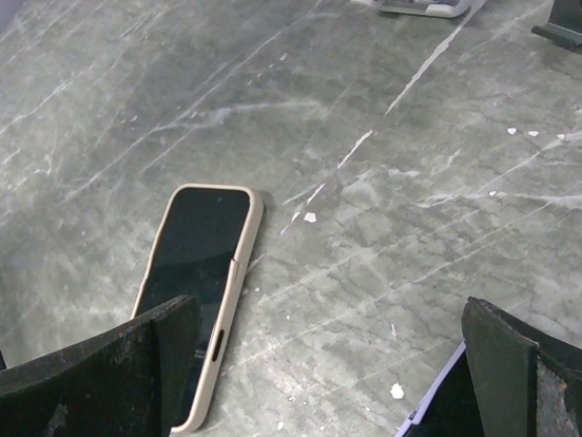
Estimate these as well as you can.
[request] How far sideways must you move the gripper to be aligned with the phone near <198, 263>?
[reply] 8.8cm to the left.
[request] Along the line the hand is pointing, how far ahead of the fingertips does the phone near <198, 263> lie?
[reply] About 9.7cm.
